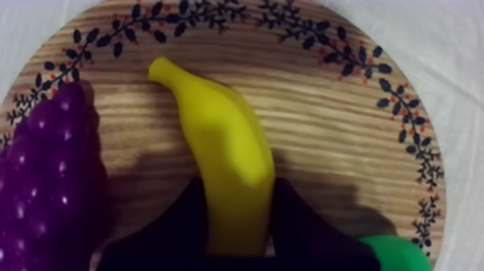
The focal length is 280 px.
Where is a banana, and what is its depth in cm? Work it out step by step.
Position in the image: (223, 158)
Edges: (196, 161), (265, 137)
Size in pixels = √((265 - 196)² + (161 - 137)²) = 73 px
True size ≈ 3.2 cm
Distance from the camera = focal length × true size / size in pixels = 280 × 3.2 / 73 = 12.3 cm
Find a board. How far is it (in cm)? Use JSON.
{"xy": [325, 108], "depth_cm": 13.7}
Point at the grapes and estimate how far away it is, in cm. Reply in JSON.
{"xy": [43, 188], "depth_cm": 9.2}
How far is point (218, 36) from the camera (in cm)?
12.7
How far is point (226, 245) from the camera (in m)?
0.116
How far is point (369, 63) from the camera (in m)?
0.133
